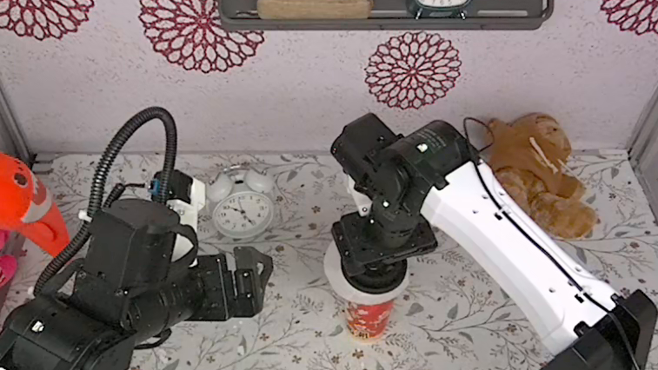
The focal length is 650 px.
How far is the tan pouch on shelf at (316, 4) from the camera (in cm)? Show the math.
True span ~ 16.3 cm
Opposite edges: (257, 4), (374, 4)
Apparent span = 374 - 257 = 117 px
Depth = focal length * true span / apparent span = 650 * 16.3 / 117 = 90.6 cm
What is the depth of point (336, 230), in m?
0.79
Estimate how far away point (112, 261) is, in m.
0.50
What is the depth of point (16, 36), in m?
1.07
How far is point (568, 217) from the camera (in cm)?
101.6
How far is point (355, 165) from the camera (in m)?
0.69
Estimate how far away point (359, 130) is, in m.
0.68
